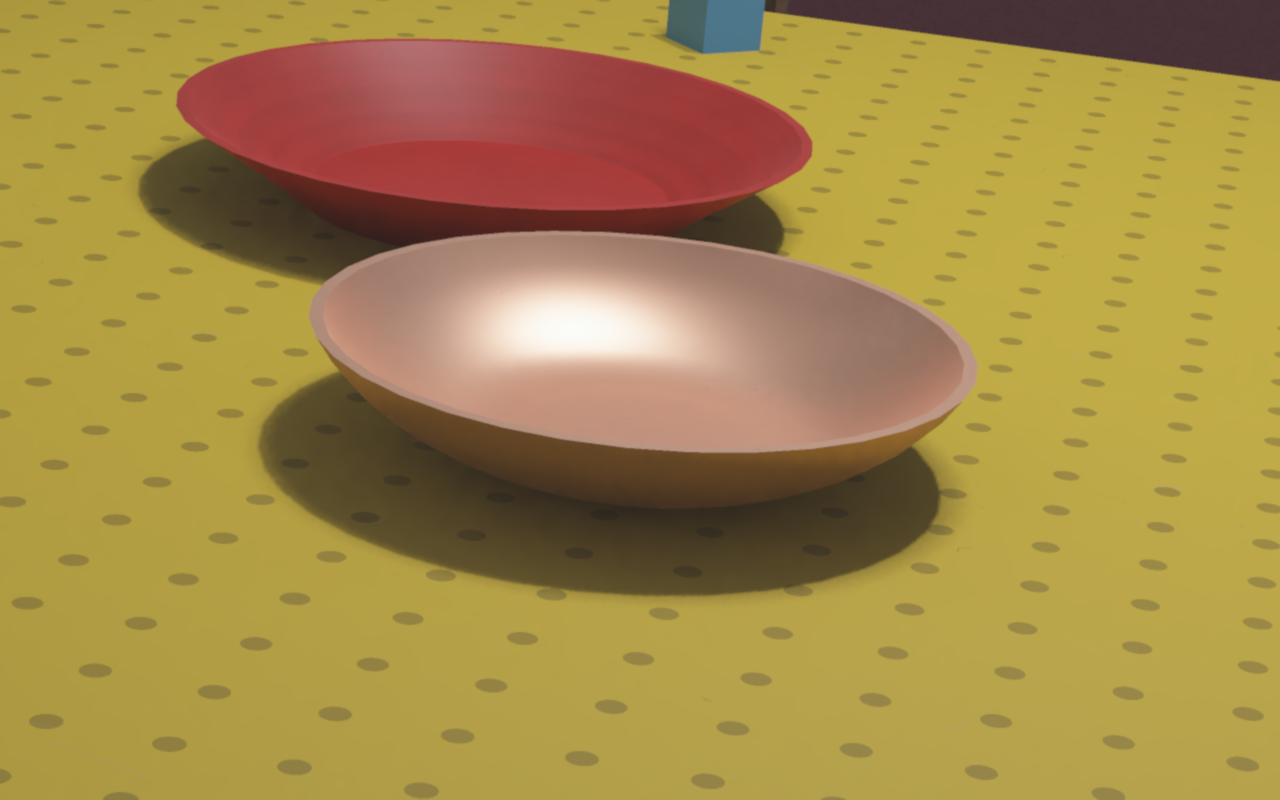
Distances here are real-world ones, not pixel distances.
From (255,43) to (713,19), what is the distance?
154mm

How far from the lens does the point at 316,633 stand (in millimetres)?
602

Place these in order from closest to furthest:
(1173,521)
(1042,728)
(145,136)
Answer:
(1042,728), (1173,521), (145,136)

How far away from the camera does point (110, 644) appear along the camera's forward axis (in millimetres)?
590

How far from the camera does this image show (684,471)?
0.638 m

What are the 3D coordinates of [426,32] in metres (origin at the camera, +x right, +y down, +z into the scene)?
(-0.071, -0.123, 1.064)

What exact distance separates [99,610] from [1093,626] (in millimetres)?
196

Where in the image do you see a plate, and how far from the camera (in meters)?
[490, 137], 0.928 meters

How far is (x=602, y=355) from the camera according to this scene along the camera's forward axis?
2.460 ft

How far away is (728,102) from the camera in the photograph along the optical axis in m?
0.921

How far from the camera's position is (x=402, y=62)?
941mm

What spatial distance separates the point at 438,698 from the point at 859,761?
77mm

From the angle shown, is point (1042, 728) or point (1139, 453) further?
point (1139, 453)

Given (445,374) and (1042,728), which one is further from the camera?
(445,374)

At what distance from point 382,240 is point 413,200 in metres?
0.044

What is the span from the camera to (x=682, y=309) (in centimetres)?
76.0

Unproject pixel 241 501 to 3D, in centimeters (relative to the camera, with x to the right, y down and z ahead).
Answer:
(-8.3, 2.1, 66.1)

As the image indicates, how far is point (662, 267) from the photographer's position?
2.511ft
